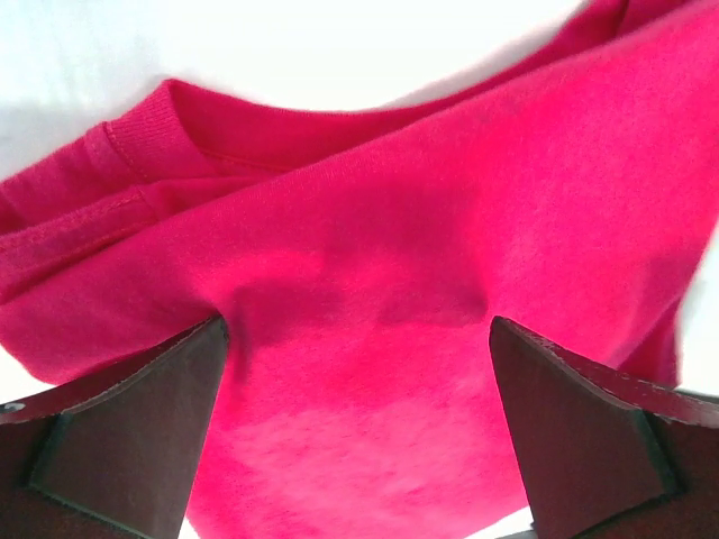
How far into the scene is the point at x=504, y=163, counting from the camera? Round it. Tell me briefly.
The point at x=504, y=163 sits about 14 cm away.

From where the camera stands, is the point at x=354, y=108 or the point at x=46, y=408 closer? Tell me briefly.
The point at x=46, y=408, I think.

Estimate depth: the point at x=585, y=111. Round it. Tell me briefly.
I'd say 14 cm.

